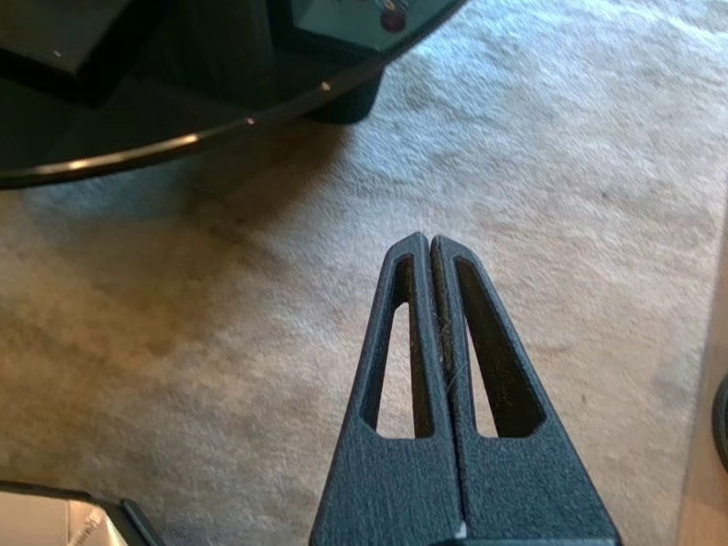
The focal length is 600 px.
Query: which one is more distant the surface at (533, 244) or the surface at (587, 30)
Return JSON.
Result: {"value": "surface at (587, 30)"}
